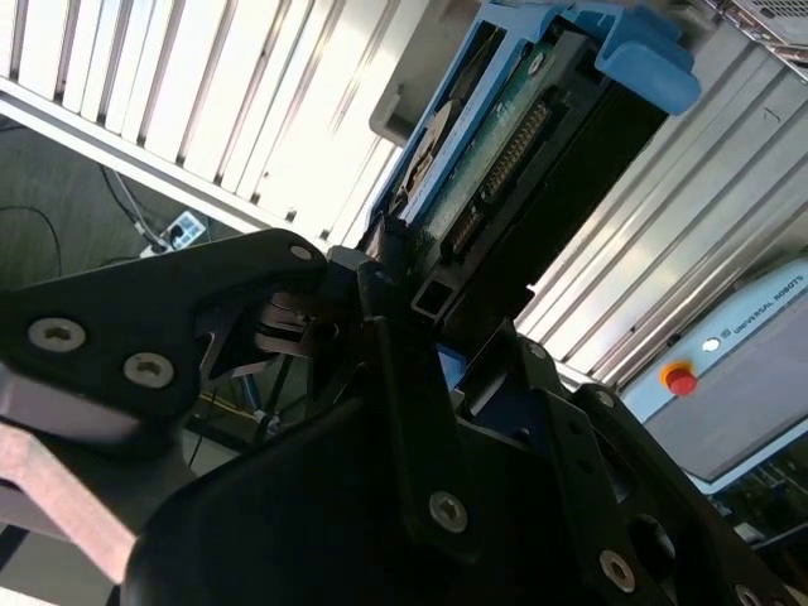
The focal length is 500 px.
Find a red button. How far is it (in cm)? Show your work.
Pixel: (679, 379)
Opposite edges: (670, 371), (691, 392)
Size in pixels = √((691 - 670)² + (392 - 371)²) = 30 px
Actual size ≈ 3.1 cm
Depth = focal length × actual size / size in pixels = 500 × 3.1 / 30 = 51.7 cm
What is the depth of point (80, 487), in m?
0.061
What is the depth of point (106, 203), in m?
1.422
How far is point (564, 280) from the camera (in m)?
0.547
